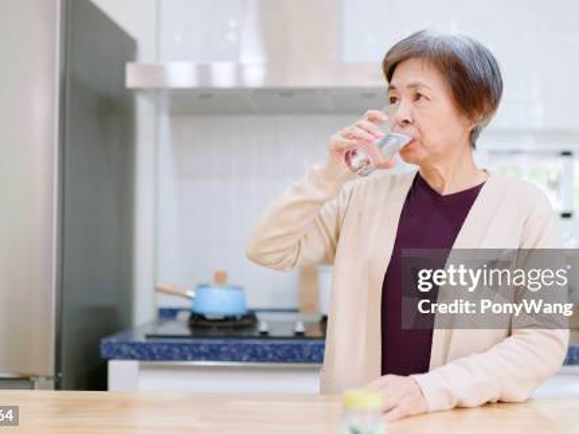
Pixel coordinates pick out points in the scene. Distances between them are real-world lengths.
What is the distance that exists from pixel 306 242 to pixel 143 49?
62.6 inches

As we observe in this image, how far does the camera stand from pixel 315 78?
2171 millimetres

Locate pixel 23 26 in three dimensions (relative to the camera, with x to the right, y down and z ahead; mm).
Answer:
(-738, -531, 2029)

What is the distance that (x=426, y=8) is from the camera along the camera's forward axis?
8.09ft

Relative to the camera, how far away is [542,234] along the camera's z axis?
46.0 inches

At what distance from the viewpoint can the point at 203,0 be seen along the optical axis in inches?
101

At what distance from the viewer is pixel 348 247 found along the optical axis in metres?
1.28

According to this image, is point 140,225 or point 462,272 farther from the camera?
point 140,225

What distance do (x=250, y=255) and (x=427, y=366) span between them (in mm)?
361

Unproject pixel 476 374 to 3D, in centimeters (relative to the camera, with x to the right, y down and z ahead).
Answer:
(27, 23, 101)

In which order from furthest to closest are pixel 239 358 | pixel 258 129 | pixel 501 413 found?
1. pixel 258 129
2. pixel 239 358
3. pixel 501 413

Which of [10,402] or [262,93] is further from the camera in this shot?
[262,93]

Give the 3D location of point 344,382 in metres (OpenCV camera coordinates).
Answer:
(0.09, 0.28, 1.22)

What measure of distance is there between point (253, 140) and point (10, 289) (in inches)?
39.9

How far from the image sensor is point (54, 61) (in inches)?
79.6

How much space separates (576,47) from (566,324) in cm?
161

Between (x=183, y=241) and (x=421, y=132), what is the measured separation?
1.57 meters

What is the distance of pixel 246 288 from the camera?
262 cm

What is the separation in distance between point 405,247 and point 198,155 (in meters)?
1.53

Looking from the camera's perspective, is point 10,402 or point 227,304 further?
point 227,304

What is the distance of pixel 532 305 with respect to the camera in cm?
112

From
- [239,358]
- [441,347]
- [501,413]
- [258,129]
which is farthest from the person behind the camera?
[258,129]

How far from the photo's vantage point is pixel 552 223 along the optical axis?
3.90ft
